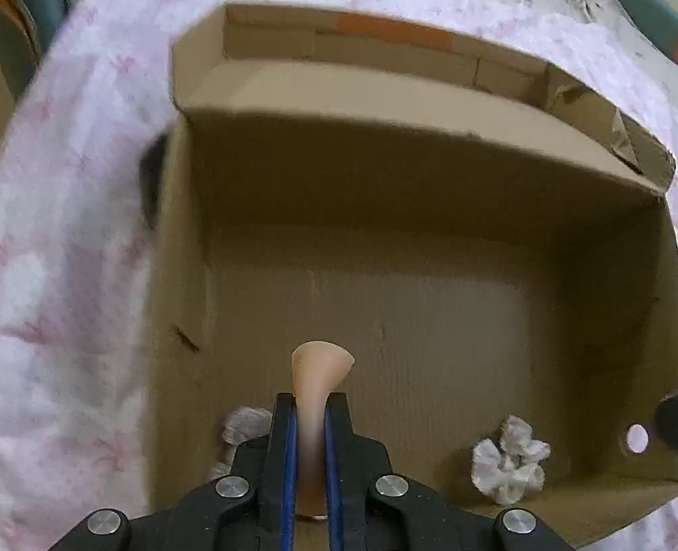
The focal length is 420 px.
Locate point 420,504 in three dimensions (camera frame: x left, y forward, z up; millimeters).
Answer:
(-17, 73, -45)

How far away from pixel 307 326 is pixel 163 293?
0.379ft

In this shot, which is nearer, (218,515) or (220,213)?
(218,515)

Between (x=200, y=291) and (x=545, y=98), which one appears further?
(x=545, y=98)

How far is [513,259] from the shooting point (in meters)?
0.281

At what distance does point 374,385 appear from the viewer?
9.17 inches

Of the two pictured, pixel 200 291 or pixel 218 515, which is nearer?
pixel 218 515

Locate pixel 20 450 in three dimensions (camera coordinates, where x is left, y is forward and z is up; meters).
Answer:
(0.179, 0.170, -0.098)

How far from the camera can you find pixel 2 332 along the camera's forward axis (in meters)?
0.201

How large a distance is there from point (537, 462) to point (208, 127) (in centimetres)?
25.1

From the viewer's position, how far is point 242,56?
283mm

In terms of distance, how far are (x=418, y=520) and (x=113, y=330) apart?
0.737ft

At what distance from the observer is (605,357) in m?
0.252

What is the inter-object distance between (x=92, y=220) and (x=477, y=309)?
27.0 centimetres

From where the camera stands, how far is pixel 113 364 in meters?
0.222

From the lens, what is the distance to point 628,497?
0.560 feet

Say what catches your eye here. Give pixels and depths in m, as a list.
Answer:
- open brown cardboard box (421, 213): 0.243 m

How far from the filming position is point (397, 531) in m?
0.070
